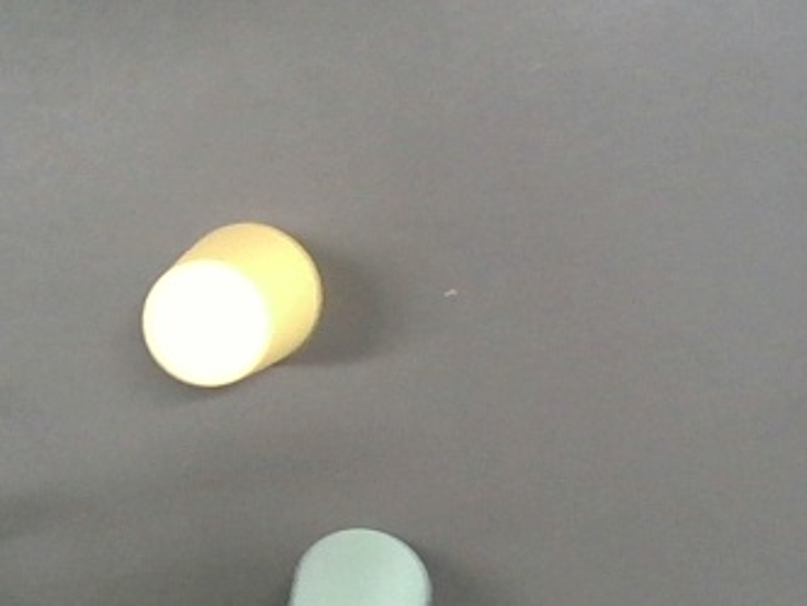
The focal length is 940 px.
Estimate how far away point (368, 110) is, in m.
0.478
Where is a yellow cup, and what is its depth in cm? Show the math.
Position in the image: (239, 300)
Opposite edges: (192, 247), (269, 363)
Size in pixels = √((269 - 192)² + (363 - 247)²) = 139 px
Actual size ≈ 6.3 cm
Depth = focal length · actual size / size in pixels = 940 · 6.3 / 139 = 42.6 cm
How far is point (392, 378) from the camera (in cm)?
50.5
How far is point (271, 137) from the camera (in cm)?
48.2
